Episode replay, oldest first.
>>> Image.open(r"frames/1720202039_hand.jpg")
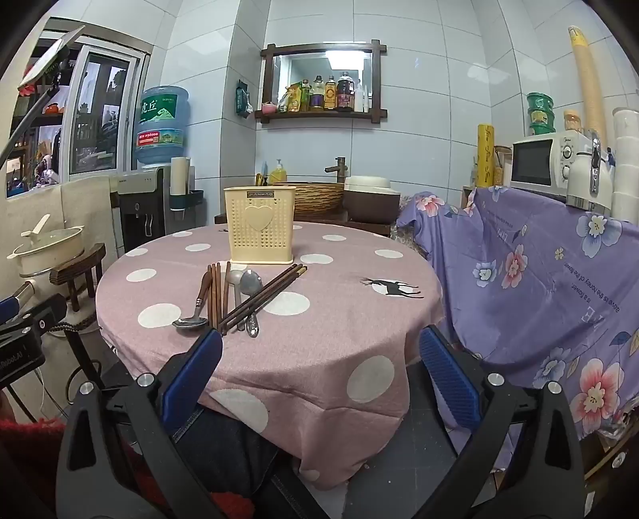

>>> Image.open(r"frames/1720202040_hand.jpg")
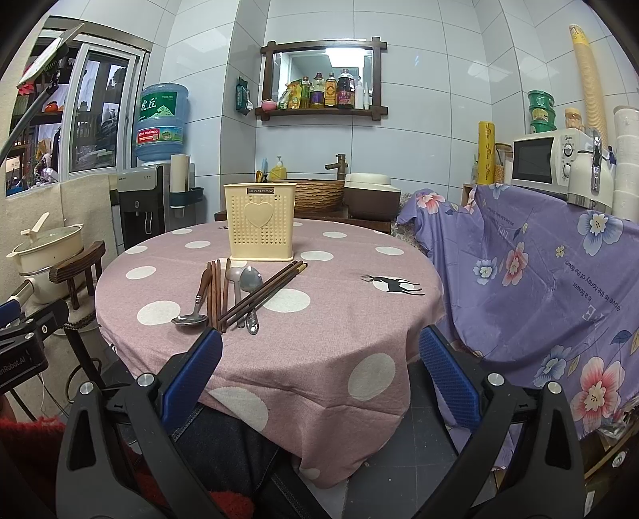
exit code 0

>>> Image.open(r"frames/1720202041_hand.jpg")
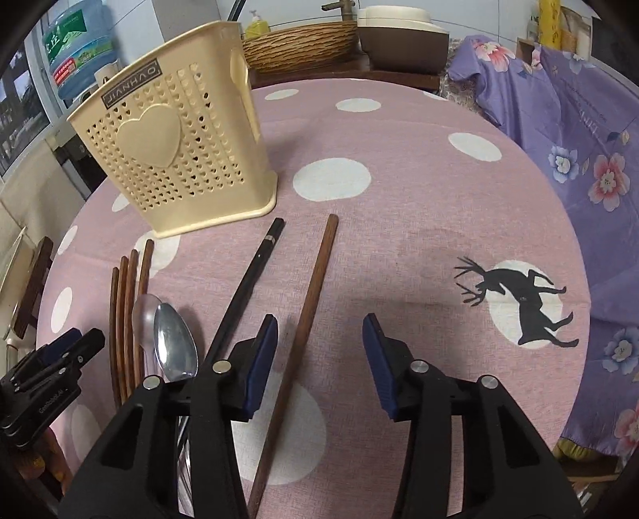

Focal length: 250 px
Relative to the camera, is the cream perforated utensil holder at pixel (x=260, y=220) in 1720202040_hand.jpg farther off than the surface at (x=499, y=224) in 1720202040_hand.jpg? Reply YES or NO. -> NO
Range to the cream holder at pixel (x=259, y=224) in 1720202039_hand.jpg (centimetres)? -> 46.8 centimetres
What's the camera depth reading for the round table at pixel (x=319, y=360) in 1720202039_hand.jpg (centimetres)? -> 24.0 centimetres
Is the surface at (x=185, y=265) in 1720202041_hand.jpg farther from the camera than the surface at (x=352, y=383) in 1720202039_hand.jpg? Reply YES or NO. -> NO
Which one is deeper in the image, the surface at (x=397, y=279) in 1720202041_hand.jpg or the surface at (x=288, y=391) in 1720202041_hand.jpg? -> the surface at (x=397, y=279) in 1720202041_hand.jpg
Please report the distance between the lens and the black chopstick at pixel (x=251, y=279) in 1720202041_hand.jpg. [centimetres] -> 14.9 centimetres
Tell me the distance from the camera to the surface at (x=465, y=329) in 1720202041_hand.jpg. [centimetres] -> 11.5 centimetres
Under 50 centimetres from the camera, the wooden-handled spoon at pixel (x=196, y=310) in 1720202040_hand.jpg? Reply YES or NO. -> YES
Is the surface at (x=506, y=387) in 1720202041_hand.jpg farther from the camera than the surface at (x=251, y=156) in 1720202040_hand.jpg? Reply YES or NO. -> NO
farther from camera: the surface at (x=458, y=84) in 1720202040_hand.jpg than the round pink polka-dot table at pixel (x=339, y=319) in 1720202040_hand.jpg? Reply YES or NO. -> YES
